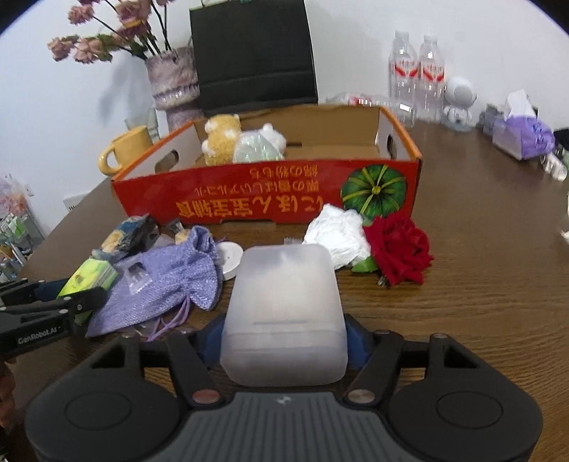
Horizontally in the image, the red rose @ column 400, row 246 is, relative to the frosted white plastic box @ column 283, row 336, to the right.
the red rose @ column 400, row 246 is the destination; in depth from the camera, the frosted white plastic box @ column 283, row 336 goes farther
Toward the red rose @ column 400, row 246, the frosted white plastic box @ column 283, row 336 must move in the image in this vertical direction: up.
